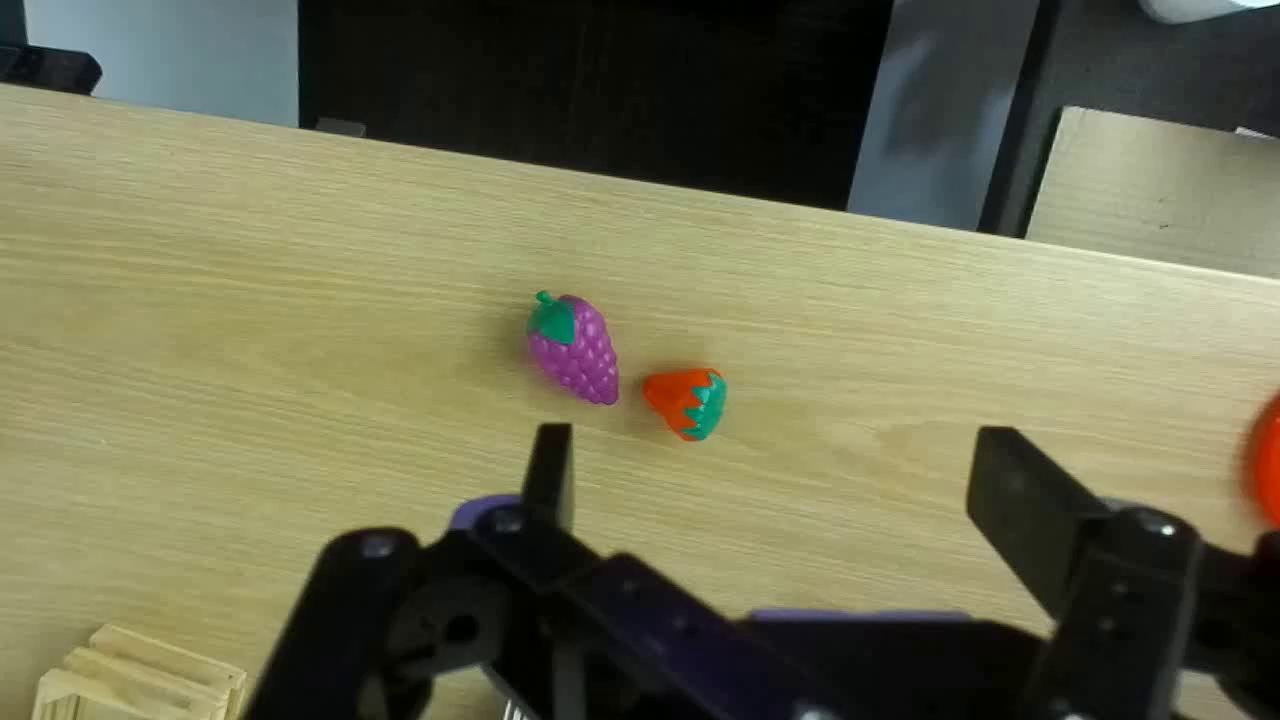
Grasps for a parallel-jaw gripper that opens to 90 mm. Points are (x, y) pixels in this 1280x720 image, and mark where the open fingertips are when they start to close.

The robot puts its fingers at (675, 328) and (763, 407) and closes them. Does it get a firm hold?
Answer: No

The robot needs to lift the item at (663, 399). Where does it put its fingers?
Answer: [[628, 394], [741, 385]]

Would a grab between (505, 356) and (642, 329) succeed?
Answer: Yes

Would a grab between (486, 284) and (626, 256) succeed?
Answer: No

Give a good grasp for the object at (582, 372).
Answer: [[521, 358], [628, 337]]

